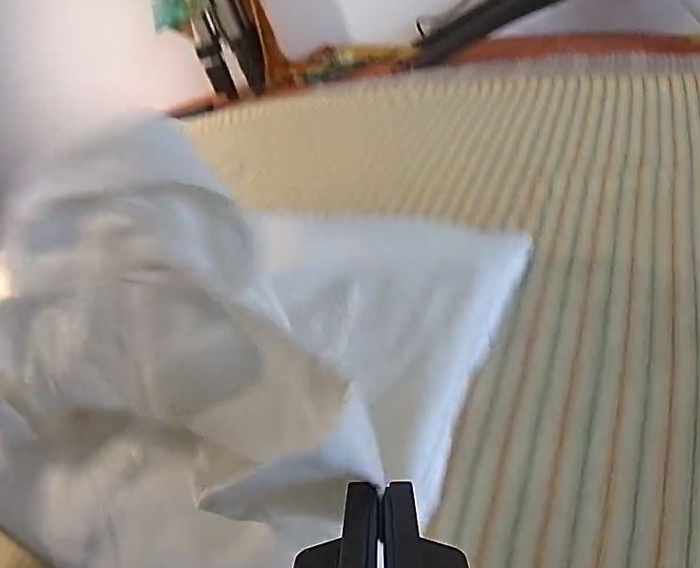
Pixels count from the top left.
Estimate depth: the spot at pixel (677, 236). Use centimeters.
roughly 21.3 centimeters

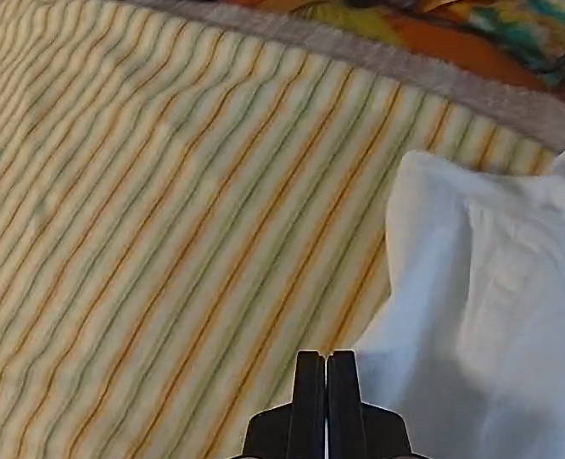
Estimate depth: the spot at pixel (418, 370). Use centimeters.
roughly 12.3 centimeters

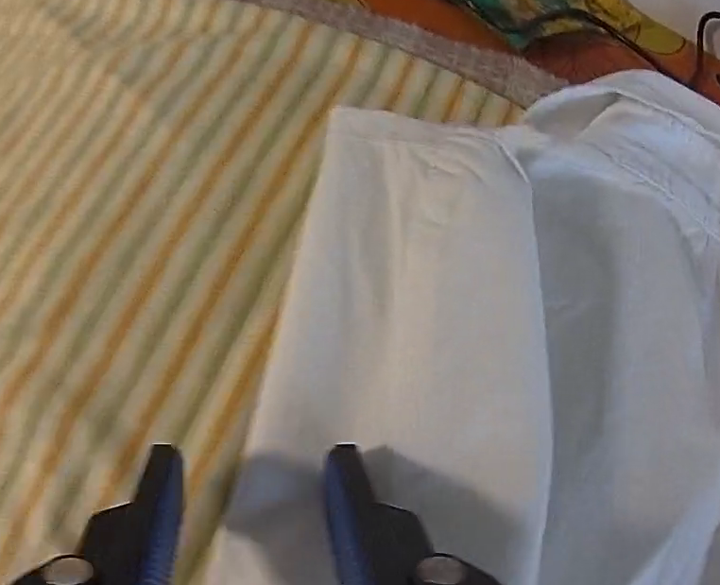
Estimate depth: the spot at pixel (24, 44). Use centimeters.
roughly 17.9 centimeters

